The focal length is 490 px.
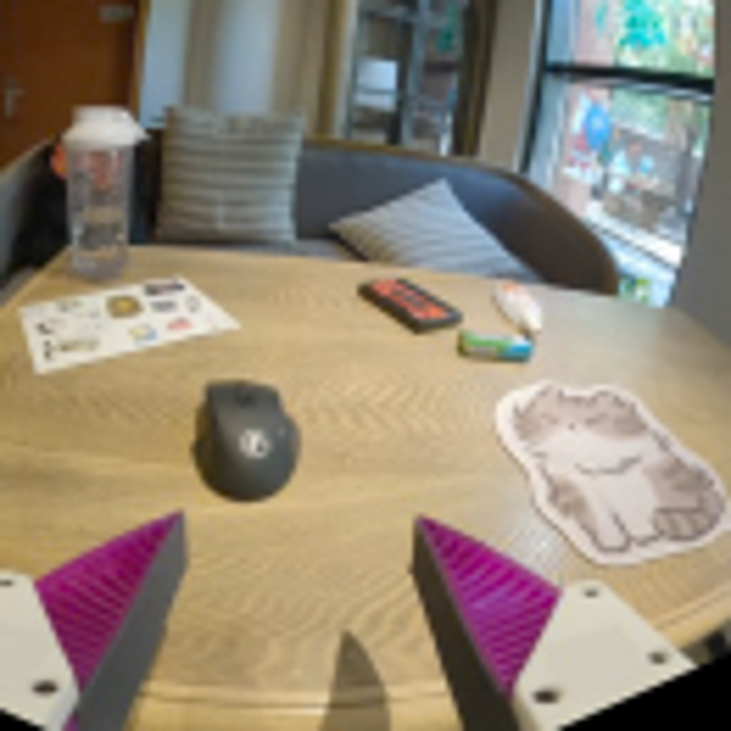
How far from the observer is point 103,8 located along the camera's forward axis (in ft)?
6.172

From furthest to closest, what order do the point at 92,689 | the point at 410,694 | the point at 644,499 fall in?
the point at 644,499, the point at 410,694, the point at 92,689

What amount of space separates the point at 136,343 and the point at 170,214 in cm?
104.2

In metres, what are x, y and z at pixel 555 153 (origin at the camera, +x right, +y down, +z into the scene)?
(0.968, -1.024, 2.122)

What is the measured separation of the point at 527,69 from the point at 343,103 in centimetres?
94.8

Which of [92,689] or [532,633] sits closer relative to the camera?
[92,689]

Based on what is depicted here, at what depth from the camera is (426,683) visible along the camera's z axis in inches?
8.49

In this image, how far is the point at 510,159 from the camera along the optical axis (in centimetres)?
223.7

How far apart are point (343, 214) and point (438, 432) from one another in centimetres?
126.6

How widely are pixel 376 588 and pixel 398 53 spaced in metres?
2.530

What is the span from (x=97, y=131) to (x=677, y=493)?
0.721 metres

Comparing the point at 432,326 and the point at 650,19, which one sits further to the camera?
the point at 650,19

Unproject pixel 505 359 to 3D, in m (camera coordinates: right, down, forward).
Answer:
(0.162, -0.006, 0.550)

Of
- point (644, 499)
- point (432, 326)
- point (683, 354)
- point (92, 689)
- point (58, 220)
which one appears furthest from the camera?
point (58, 220)

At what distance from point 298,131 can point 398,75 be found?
116.0 centimetres

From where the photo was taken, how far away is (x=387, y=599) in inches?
10.32

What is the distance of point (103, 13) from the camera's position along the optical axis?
74.98 inches

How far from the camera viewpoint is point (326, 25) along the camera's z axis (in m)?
2.206

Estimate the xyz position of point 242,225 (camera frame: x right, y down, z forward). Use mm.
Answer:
(-362, -420, 1395)

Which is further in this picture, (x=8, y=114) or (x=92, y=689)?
(x=8, y=114)

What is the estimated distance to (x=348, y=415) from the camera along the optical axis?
0.415 m

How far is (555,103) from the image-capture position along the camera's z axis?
1.983 metres

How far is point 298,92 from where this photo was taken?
7.984ft
